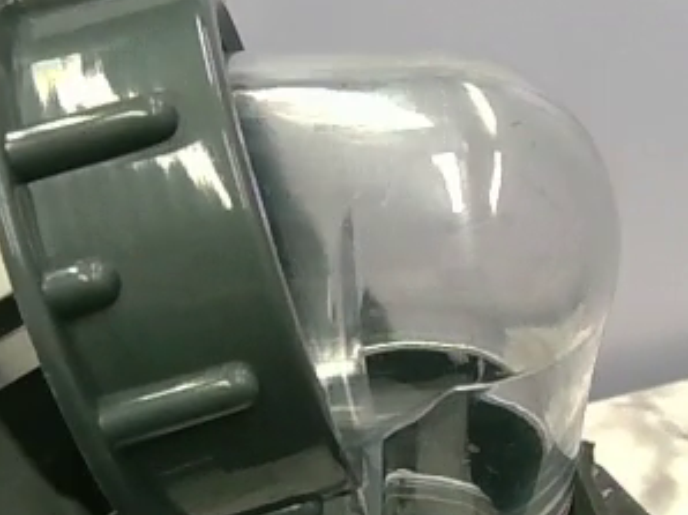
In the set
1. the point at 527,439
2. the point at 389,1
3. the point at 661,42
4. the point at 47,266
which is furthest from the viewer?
the point at 661,42

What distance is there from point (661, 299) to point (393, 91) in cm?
82.7

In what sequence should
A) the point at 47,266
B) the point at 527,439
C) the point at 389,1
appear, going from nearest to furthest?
1. the point at 47,266
2. the point at 527,439
3. the point at 389,1

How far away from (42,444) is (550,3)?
59.4cm

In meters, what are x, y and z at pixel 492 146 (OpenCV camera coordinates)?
(0.017, -0.013, 0.106)

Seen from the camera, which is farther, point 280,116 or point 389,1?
point 389,1

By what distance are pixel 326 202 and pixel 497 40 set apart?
63.7 cm

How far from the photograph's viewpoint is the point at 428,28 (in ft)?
2.263

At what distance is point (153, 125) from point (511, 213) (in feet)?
0.133

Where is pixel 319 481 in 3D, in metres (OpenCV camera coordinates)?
(-0.003, 0.025, 0.099)

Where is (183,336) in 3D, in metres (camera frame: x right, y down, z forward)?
(-0.016, 0.008, 0.092)

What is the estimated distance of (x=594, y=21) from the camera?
724 mm

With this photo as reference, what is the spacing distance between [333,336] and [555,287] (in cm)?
2.8

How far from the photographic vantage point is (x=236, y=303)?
9.2 cm

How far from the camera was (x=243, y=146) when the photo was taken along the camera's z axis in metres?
0.092

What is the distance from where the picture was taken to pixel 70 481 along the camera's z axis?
213 millimetres

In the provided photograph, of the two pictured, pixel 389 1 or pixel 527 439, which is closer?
pixel 527 439

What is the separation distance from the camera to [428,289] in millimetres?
104

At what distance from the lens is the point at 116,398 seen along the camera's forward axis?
0.299 ft

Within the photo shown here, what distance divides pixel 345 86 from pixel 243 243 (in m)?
0.027

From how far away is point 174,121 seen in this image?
0.091m

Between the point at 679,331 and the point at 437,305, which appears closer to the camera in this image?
the point at 437,305

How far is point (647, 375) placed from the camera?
0.915 m
